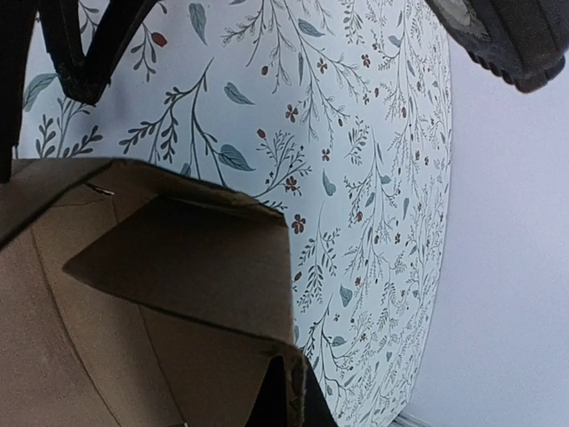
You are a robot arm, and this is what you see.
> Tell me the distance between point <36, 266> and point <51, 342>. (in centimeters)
5.1 centimeters
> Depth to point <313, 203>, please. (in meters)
0.270 meters
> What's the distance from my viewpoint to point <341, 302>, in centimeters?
32.5 centimeters
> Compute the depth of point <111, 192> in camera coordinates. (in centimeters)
15.4 centimeters
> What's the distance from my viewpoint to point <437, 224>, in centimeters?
51.6 centimeters
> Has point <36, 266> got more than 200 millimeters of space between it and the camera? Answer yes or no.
no
